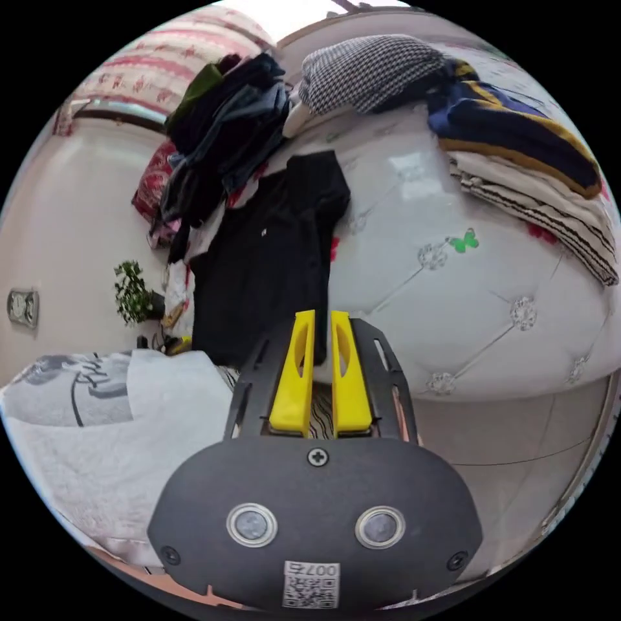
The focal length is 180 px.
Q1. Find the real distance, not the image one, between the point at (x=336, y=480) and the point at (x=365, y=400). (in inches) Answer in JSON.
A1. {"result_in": 1.3}

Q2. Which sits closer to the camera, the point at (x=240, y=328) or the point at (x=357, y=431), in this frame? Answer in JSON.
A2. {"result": "point at (x=357, y=431)"}

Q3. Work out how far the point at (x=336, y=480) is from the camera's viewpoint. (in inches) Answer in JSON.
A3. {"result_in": 1.5}

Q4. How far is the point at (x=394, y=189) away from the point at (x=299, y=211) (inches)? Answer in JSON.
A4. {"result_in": 6.1}

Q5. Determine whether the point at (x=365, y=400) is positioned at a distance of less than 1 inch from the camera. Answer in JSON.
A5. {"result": false}

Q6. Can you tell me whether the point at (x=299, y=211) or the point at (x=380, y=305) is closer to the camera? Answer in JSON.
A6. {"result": "point at (x=380, y=305)"}

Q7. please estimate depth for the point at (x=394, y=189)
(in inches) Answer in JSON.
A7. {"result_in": 7.4}

